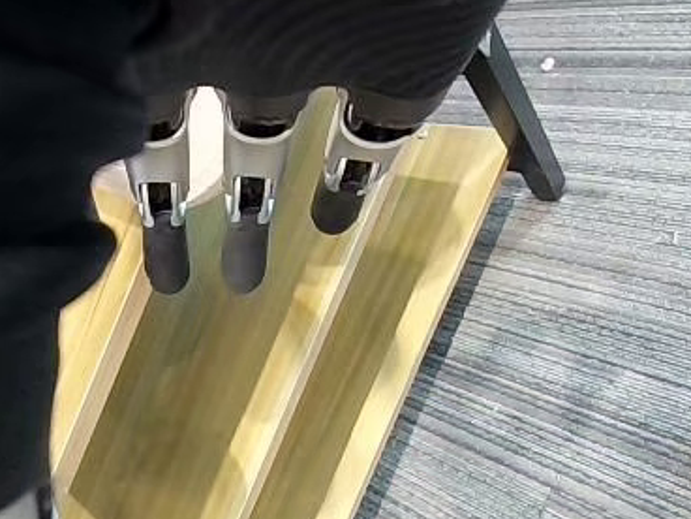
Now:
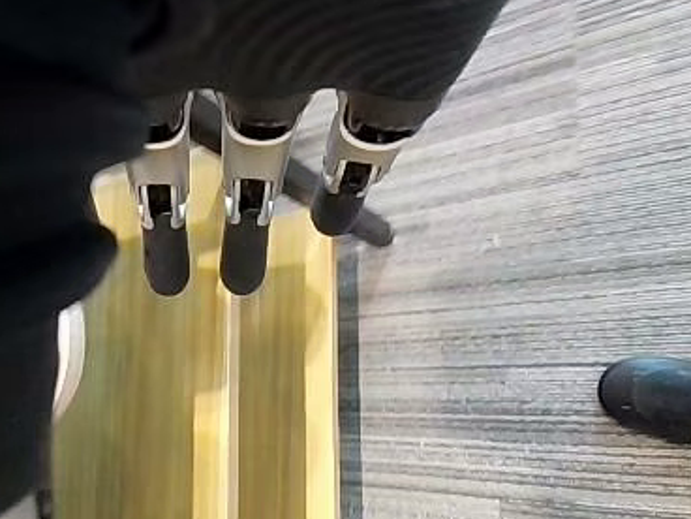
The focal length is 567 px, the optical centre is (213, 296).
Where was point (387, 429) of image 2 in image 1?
[466, 384]
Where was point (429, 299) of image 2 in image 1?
[570, 272]
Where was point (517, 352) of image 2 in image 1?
[641, 357]
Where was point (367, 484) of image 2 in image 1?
[421, 425]
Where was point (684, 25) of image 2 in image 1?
out of view
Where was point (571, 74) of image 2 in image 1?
out of view
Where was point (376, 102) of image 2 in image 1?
on the gripper
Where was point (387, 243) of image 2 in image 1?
[553, 199]
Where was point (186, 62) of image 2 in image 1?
on the gripper
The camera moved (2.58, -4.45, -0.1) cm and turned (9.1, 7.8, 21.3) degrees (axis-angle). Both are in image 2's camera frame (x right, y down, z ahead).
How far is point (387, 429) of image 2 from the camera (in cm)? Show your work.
Same point in image 1: (466, 384)
Lens distortion: small
With the camera's turn undone = (466, 384) rotated by (-9.1, -7.8, -21.3) degrees = (415, 387)
Disparity in y = 387 - 429 = -42 px
Pixels from centre = 387 - 296 = 91 px
Depth = (focal length × move down - pixels from centre × move ahead) / disparity = (567 × (-4.45) - 91 × (-0.1)) / (-42) = (-2523.15 - (-9.1)) / (-42) = -2514.05 / (-42) = 59.9 cm
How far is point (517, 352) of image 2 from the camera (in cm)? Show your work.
Same point in image 1: (641, 357)
Lens distortion: small
With the camera's turn undone = (641, 357) rotated by (-9.1, -7.8, -21.3) degrees = (544, 303)
Disparity in y = 303 - 352 = -49 px
Pixels from centre = 303 - 296 = 7 px
Depth = (focal length × move down - pixels from centre × move ahead) / disparity = (567 × (-4.45) - 7 × (-0.1)) / (-49) = (-2523.15 - (-0.7)) / (-49) = -2522.45 / (-49) = 51.5 cm
